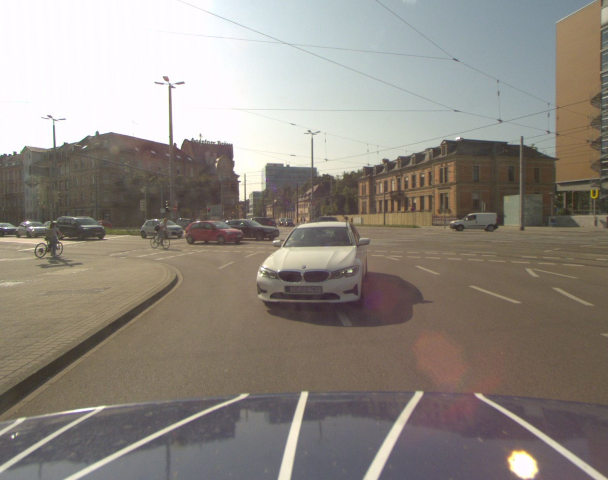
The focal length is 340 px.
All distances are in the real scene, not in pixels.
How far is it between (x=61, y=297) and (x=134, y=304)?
226cm

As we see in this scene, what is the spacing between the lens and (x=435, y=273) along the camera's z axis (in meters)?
9.56

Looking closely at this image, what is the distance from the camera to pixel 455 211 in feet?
171

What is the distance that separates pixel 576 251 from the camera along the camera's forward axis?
14.9m

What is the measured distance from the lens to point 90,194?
221 feet

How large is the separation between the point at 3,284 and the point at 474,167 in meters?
57.6

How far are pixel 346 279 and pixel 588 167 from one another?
73.7m

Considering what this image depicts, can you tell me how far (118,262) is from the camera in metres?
14.3

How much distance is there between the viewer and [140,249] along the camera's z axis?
65.5 feet

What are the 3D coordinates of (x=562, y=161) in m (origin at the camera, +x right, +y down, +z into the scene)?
(48.93, -15.03, 63.30)

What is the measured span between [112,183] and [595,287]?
74508mm

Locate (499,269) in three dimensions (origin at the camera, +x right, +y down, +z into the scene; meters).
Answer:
(5.83, 0.86, 10.13)

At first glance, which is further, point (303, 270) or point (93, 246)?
point (93, 246)

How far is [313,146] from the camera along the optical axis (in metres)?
49.3

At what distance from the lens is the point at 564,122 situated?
204 ft

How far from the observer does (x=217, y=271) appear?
11.2 m

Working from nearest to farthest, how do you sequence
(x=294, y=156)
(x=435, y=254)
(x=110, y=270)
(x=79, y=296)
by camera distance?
(x=79, y=296) < (x=110, y=270) < (x=435, y=254) < (x=294, y=156)

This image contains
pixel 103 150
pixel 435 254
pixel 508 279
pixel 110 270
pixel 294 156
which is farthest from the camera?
pixel 103 150

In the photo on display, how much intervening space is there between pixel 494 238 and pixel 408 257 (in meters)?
12.9

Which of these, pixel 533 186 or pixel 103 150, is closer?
pixel 533 186

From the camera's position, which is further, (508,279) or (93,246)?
(93,246)

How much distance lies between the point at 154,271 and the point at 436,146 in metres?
60.6

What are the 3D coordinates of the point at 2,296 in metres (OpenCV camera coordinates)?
(-6.87, 1.28, 7.83)
